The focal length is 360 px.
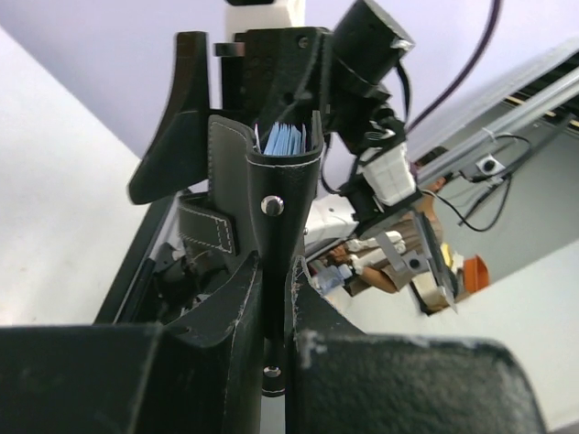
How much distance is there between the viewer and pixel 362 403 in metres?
0.030

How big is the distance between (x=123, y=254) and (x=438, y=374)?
55.3 cm

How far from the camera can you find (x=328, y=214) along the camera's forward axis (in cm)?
53.3

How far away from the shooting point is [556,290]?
2197 mm

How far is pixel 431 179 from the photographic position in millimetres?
765

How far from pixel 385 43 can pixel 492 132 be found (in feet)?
1.917

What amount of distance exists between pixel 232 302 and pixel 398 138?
0.307 meters

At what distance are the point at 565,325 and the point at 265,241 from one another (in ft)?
8.398

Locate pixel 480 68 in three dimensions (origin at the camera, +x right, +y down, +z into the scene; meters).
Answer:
(0.411, -0.320, 0.771)

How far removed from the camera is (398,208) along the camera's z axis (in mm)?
534

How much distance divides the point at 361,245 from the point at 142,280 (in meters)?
1.104

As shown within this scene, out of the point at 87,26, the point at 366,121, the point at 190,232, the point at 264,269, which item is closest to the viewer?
the point at 264,269

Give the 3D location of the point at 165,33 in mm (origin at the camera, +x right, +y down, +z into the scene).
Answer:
(-220, -326, 637)

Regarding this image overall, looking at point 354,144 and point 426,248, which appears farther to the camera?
point 426,248

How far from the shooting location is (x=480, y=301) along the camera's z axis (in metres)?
2.424

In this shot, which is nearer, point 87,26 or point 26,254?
point 26,254

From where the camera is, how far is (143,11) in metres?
0.617

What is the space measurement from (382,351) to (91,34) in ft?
2.522

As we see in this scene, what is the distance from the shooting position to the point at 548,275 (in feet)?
7.514

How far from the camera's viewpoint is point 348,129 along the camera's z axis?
343 millimetres

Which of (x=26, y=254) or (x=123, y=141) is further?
(x=123, y=141)

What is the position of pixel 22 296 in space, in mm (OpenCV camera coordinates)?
(-271, 81, 360)

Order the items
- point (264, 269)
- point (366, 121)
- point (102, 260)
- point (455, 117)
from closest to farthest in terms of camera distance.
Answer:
1. point (264, 269)
2. point (366, 121)
3. point (102, 260)
4. point (455, 117)
